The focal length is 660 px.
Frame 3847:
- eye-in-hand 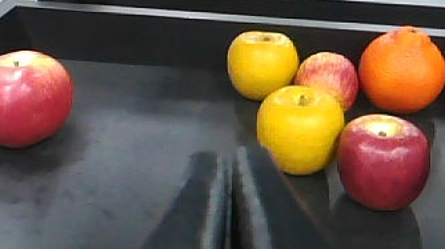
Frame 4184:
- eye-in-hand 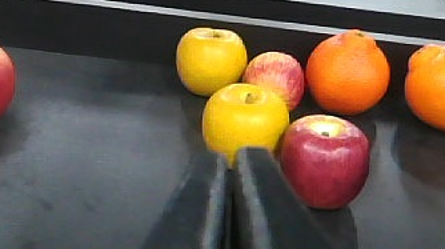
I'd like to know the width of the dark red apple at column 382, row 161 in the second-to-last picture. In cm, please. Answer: About 7.7cm.
